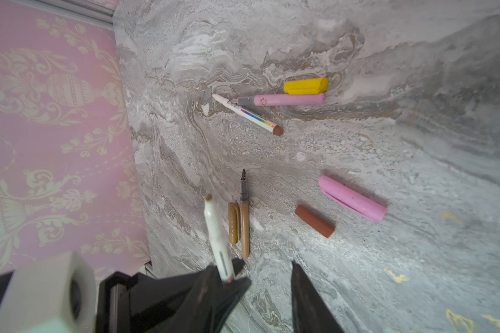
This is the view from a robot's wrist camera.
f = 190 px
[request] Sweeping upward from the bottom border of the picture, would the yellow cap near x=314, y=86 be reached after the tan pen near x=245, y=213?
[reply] yes
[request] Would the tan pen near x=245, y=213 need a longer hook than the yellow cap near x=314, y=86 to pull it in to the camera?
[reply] yes
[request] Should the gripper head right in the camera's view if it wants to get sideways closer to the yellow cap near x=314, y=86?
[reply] yes
